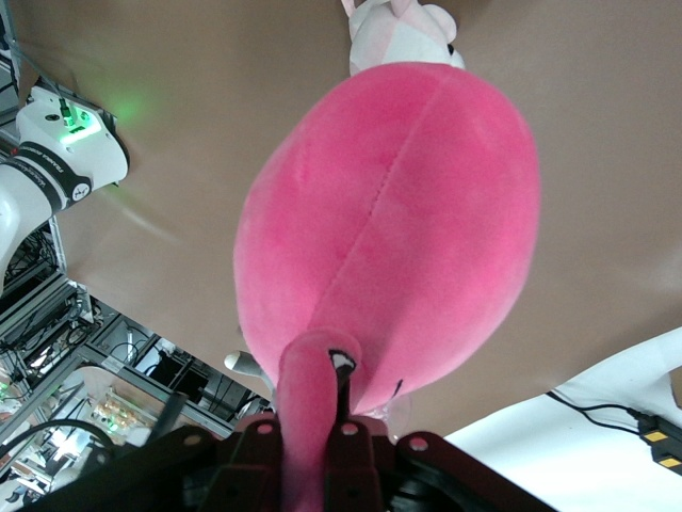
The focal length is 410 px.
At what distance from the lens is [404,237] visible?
0.509 ft

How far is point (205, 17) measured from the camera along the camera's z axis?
56.5 centimetres

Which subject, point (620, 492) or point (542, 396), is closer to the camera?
point (542, 396)

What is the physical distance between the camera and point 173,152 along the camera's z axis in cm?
76.9

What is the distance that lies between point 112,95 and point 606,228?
0.83m

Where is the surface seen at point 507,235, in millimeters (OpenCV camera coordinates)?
(66, -10, 166)

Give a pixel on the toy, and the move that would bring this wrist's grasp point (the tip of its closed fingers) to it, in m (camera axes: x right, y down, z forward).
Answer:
(395, 213), offset (0.030, -0.080, -0.007)

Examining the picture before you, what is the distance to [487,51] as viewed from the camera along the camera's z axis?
460 mm

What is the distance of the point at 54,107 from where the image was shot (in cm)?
77.2

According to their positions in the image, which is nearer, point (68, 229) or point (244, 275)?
point (244, 275)

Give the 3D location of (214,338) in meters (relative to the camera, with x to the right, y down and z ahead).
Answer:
(-0.384, 0.231, 1.222)

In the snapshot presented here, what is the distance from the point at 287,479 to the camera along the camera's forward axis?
4.23 inches

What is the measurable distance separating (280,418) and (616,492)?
1143mm

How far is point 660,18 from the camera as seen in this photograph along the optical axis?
1.262 feet

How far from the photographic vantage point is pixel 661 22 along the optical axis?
15.20 inches

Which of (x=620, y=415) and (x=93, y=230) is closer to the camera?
(x=620, y=415)

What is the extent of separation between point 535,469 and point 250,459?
1122 mm

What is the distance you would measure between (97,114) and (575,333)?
0.94 m
